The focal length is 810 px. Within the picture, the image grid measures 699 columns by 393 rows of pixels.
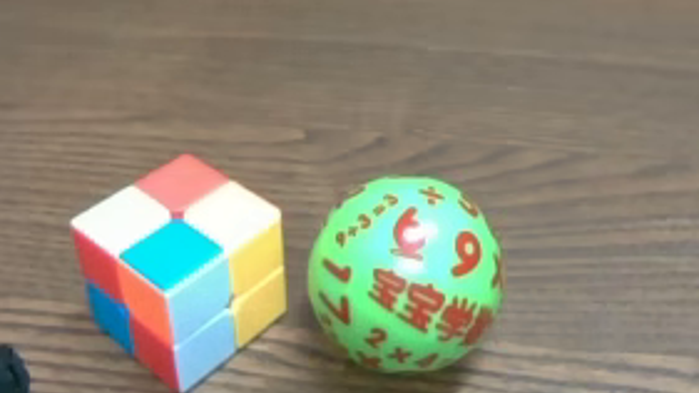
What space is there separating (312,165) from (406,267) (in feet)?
0.463

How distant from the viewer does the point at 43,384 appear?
0.290 metres

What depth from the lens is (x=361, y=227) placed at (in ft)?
0.839

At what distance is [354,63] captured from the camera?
1.472 feet

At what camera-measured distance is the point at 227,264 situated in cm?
26.9

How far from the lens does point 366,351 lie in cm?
26.3

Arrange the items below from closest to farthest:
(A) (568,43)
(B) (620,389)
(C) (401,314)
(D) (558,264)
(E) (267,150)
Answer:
(C) (401,314)
(B) (620,389)
(D) (558,264)
(E) (267,150)
(A) (568,43)

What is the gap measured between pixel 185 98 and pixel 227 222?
165 millimetres

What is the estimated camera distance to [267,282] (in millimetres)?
291

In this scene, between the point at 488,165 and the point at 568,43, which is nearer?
the point at 488,165

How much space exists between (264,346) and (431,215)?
86 mm

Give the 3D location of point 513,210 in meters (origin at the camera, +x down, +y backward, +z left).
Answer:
(0.006, -0.353, -0.073)

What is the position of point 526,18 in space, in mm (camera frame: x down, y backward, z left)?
(-111, -491, -111)

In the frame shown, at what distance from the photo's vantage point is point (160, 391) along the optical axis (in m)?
0.287

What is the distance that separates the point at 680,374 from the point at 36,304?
236mm

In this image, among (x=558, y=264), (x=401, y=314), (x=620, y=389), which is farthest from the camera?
(x=558, y=264)

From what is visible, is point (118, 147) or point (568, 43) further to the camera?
point (568, 43)

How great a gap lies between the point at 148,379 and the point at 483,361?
0.379 ft

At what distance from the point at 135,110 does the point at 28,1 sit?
0.489ft

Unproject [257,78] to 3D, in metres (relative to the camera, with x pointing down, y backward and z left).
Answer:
(-0.064, -0.438, 0.049)

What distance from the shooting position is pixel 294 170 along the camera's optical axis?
1.236ft

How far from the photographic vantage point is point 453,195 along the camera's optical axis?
264 millimetres

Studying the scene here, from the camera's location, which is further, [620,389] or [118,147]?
[118,147]
